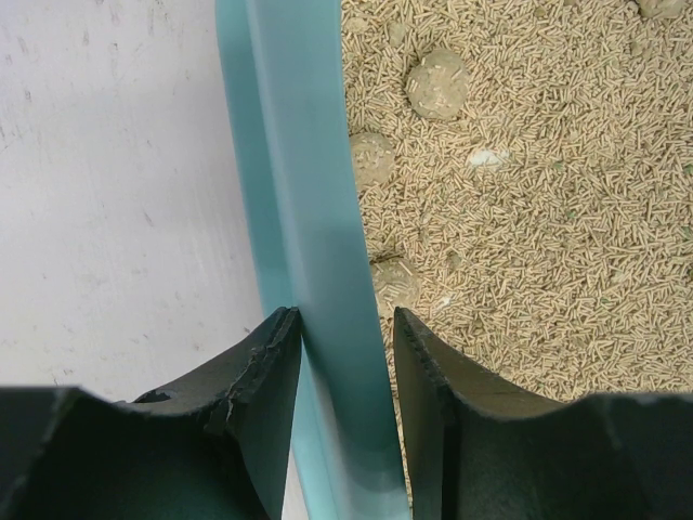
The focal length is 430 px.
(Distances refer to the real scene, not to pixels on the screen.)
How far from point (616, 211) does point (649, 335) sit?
75mm

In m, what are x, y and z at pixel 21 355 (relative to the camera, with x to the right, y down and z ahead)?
(-0.211, 0.059, 0.272)

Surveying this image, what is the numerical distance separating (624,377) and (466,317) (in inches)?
3.96

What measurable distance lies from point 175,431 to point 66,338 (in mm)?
278

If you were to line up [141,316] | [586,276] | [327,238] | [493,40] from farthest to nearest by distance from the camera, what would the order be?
[141,316], [586,276], [493,40], [327,238]

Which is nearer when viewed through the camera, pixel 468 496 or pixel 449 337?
pixel 468 496

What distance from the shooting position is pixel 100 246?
0.259 metres

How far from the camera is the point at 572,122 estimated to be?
234 millimetres

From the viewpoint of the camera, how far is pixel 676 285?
24.2 centimetres

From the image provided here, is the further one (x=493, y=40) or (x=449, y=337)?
(x=449, y=337)

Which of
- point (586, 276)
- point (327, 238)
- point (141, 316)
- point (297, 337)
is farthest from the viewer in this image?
point (141, 316)

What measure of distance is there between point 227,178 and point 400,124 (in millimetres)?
105

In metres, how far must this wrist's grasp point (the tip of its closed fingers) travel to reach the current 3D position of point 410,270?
0.096

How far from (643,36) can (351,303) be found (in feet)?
0.779

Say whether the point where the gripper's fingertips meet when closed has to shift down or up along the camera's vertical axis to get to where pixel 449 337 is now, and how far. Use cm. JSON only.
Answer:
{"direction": "down", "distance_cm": 2.6}

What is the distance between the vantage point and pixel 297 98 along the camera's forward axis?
0.315 feet

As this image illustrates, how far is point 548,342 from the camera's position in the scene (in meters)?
0.252

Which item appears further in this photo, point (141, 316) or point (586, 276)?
point (141, 316)

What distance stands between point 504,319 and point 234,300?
166 millimetres

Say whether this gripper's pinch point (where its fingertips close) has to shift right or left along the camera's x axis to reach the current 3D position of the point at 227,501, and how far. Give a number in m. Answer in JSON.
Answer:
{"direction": "left", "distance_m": 0.020}

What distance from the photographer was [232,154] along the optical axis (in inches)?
9.78

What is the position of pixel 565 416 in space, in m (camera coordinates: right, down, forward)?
(0.020, 0.014, 0.038)

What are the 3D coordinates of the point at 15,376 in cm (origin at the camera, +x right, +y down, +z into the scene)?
(-21.7, 7.4, 27.5)

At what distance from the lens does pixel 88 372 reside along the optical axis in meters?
0.275

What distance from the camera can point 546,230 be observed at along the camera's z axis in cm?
24.3

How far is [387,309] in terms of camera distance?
23.1 cm

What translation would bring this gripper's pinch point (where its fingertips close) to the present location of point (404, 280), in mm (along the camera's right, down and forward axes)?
(31, -10, 81)
